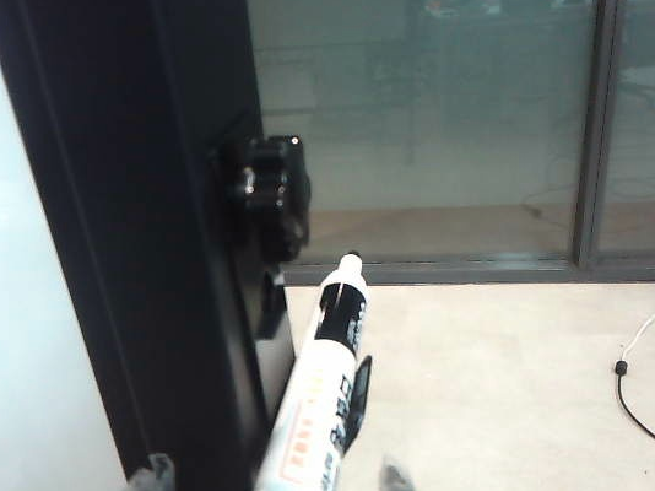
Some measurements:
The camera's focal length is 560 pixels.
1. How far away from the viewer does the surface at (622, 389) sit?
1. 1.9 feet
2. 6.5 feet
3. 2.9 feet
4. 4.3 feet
4
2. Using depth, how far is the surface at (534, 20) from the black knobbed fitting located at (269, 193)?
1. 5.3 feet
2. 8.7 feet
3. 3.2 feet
1
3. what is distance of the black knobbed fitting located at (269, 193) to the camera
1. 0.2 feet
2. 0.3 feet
2
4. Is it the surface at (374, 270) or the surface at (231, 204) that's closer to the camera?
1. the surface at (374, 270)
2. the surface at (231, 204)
2
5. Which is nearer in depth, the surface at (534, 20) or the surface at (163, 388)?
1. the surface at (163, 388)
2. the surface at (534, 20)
1
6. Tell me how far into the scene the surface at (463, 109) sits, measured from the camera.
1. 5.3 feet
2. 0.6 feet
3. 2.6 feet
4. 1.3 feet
1
